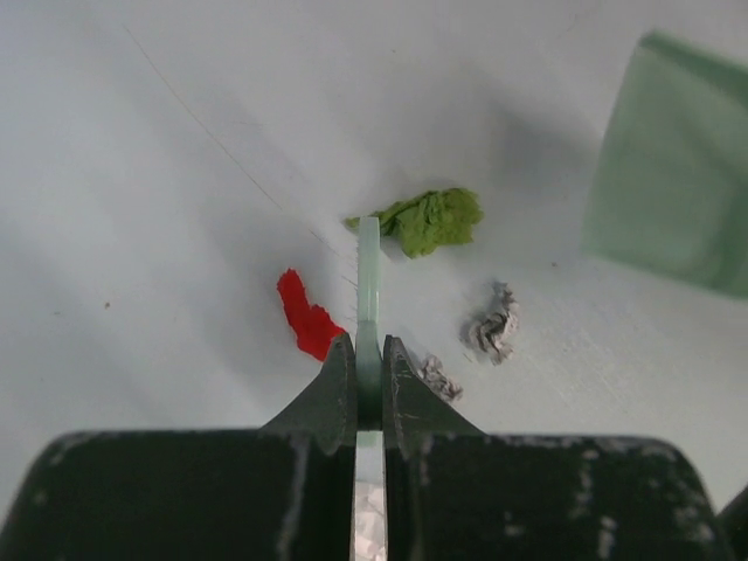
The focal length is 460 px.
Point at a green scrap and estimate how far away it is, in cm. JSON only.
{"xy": [429, 221], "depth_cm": 33.7}
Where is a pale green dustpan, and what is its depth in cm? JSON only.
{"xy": [669, 199], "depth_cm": 28.0}
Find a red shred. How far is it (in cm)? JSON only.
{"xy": [312, 326], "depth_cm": 34.2}
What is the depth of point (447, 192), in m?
0.359
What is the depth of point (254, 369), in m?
0.341
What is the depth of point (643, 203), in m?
0.281
